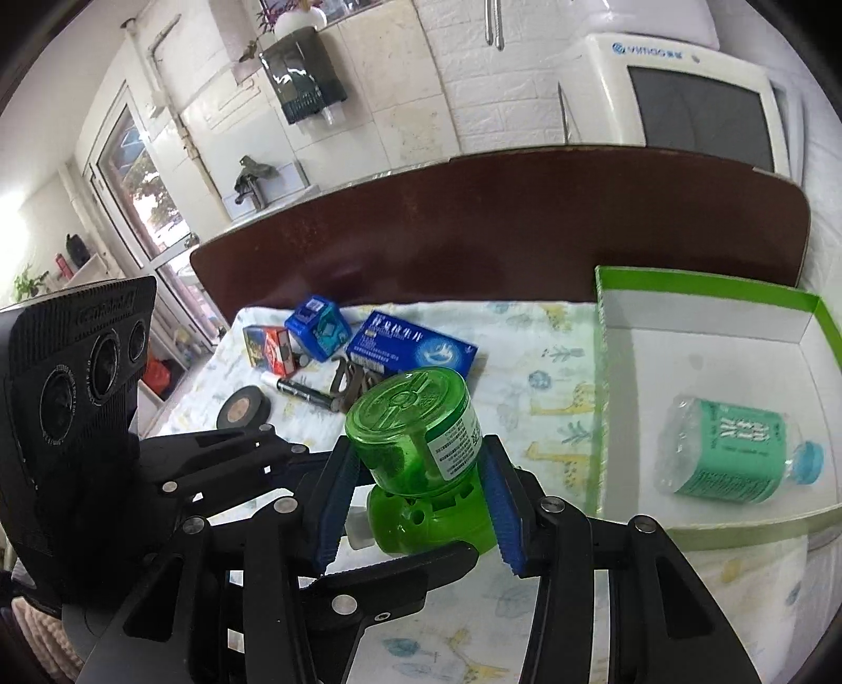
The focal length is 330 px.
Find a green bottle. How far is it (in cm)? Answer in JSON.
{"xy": [413, 428], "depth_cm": 9.3}
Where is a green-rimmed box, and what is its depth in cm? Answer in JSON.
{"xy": [659, 317], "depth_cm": 23.3}
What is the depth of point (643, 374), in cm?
22.3
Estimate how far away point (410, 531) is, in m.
0.103
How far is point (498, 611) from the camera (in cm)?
14.9
